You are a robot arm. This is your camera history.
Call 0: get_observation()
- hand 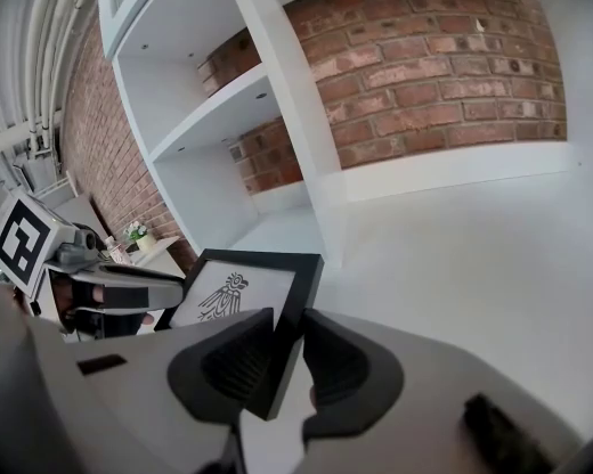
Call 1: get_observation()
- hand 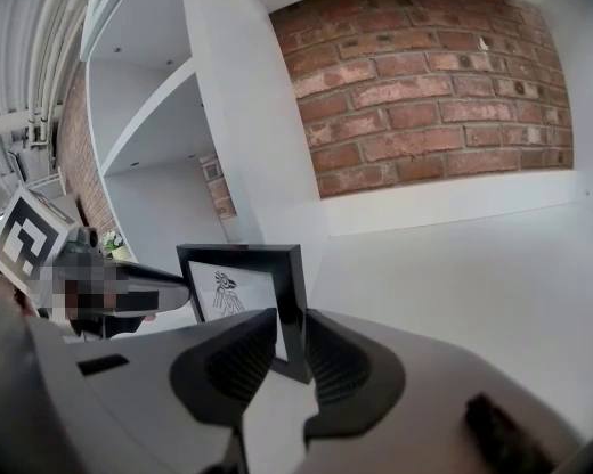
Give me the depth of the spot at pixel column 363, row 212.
about 32.0 cm
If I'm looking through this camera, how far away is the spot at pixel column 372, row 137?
about 32.5 cm
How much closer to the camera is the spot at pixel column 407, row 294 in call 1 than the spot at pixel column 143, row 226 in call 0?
61.9 cm
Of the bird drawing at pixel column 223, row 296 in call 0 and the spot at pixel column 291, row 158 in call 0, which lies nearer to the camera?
the bird drawing at pixel column 223, row 296 in call 0
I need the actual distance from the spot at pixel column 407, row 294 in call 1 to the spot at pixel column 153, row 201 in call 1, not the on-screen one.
about 42.2 cm
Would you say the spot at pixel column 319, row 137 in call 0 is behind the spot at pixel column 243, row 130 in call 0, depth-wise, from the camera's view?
no
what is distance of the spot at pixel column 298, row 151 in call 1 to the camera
about 23.1 cm
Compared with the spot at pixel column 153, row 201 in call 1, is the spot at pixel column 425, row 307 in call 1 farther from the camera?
no
